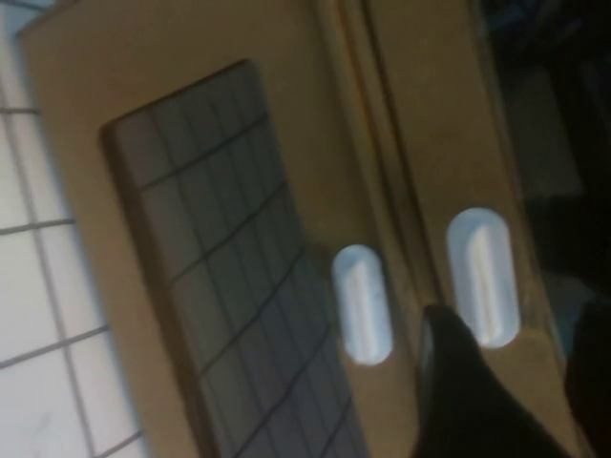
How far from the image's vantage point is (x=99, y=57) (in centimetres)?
22.1

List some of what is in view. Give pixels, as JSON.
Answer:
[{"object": "dark window", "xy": [230, 277]}]

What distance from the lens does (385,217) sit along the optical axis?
185 millimetres

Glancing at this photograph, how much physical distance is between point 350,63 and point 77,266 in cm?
14.9

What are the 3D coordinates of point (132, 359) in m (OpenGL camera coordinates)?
(-0.070, -0.052, -0.245)

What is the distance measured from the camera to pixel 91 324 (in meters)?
0.251

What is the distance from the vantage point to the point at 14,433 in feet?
0.717

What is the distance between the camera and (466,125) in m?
0.170

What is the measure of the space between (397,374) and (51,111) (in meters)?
0.171

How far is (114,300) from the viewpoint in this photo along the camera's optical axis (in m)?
0.243

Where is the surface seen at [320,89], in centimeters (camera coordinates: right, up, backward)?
(0.7, 4.7, -18.6)

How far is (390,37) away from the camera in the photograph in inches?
6.81

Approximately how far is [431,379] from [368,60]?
0.377 ft

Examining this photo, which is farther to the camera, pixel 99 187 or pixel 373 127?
pixel 99 187

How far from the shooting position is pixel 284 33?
187 millimetres

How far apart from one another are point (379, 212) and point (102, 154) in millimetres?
117

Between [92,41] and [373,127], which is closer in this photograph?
[373,127]
